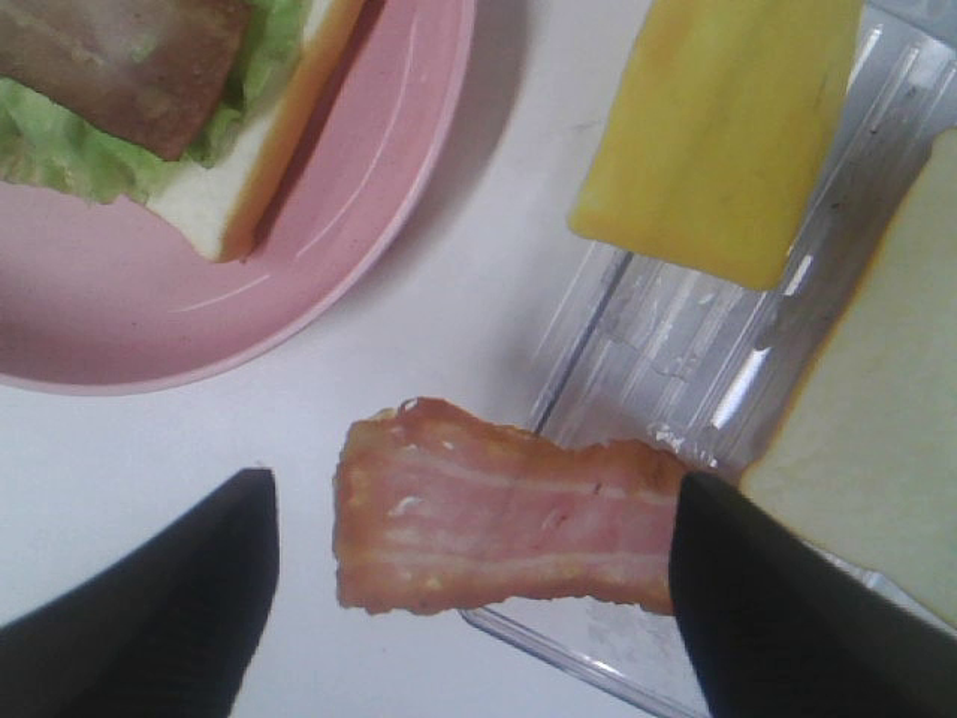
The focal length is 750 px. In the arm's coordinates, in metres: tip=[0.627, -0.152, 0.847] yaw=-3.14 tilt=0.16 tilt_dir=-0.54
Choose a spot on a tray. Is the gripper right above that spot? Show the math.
Tray: at (682, 359)
Spot straight below the gripper: (500, 426)
Offset right in the picture ≈ 0.047 m
Offset up in the picture ≈ -0.004 m
Picture right, in the arm's axes = (cos(yaw), sin(yaw)) = (cos(-3.14), sin(-3.14)) = (-1.000, -0.002)
Picture up, in the arm's axes = (-sin(yaw), cos(yaw)) = (0.002, -1.000)
Move = offset right * picture right + offset up * picture up = 0.047 * (-1.000, -0.002) + (-0.004) * (0.002, -1.000) = (-0.047, 0.004) m
Target = tip + move = (0.627, -0.152) + (-0.047, 0.004) = (0.580, -0.148) m
Distance to move = sqrt((-0.047)^2 + 0.004^2) = 0.047 m
Lined up (within 0.02 m)? 0.047 >= 0.02, so no
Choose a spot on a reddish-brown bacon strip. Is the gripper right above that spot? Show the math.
Reddish-brown bacon strip: at (464, 512)
Spot straight below the gripper: (500, 426)
Offset right in the picture ≈ -0.007 m
Offset up in the picture ≈ -0.020 m
Picture right, in the arm's axes = (cos(yaw), sin(yaw)) = (cos(-3.14), sin(-3.14)) = (-1.000, -0.002)
Picture up, in the arm's axes = (-sin(yaw), cos(yaw)) = (0.002, -1.000)
Move = offset right * picture right + offset up * picture up = -0.007 * (-1.000, -0.002) + (-0.020) * (0.002, -1.000) = (0.007, 0.020) m
Target = tip + move = (0.627, -0.152) + (0.007, 0.020) = (0.634, -0.132) m
Distance to move = sqrt(0.007^2 + 0.020^2) = 0.021 m
Lined up (within 0.02 m)? 0.021 >= 0.02, so no
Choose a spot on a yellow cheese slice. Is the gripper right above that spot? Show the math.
Yellow cheese slice: at (728, 100)
Spot straight below the gripper: (500, 426)
Offset right in the picture ≈ 0.044 m
Offset up in the picture ≈ 0.067 m
Picture right, in the arm's axes = (cos(yaw), sin(yaw)) = (cos(-3.14), sin(-3.14)) = (-1.000, -0.002)
Picture up, in the arm's axes = (-sin(yaw), cos(yaw)) = (0.002, -1.000)
Move = offset right * picture right + offset up * picture up = 0.044 * (-1.000, -0.002) + 0.067 * (0.002, -1.000) = (-0.044, -0.067) m
Target = tip + move = (0.627, -0.152) + (-0.044, -0.067) = (0.583, -0.219) m
Distance to move = sqrt((-0.044)^2 + (-0.067)^2) = 0.080 m
Lined up (within 0.02 m)? 0.080 >= 0.02, so no
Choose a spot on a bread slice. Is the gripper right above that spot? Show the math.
Bread slice: at (214, 205)
Spot straight below the gripper: (500, 426)
Offset right in the picture ≈ -0.078 m
Offset up in the picture ≈ 0.039 m
Picture right, in the arm's axes = (cos(yaw), sin(yaw)) = (cos(-3.14), sin(-3.14)) = (-1.000, -0.002)
Picture up, in the arm's axes = (-sin(yaw), cos(yaw)) = (0.002, -1.000)
Move = offset right * picture right + offset up * picture up = -0.078 * (-1.000, -0.002) + 0.039 * (0.002, -1.000) = (0.078, -0.039) m
Target = tip + move = (0.627, -0.152) + (0.078, -0.039) = (0.705, -0.191) m
Distance to move = sqrt(0.078^2 + (-0.039)^2) = 0.087 m
Lined up (within 0.02 m)? 0.087 >= 0.02, so no
